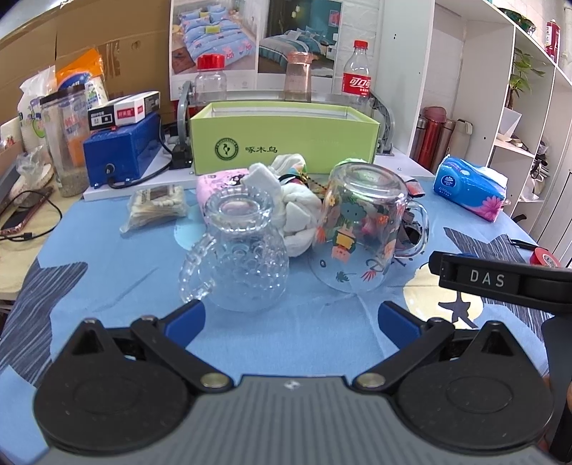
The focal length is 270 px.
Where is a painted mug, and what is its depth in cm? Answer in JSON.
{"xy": [361, 233], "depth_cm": 20.6}
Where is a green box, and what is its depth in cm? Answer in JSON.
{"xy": [284, 141], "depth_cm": 36.3}
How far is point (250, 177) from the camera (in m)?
0.208
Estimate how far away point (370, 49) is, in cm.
55.6
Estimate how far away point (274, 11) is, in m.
0.446
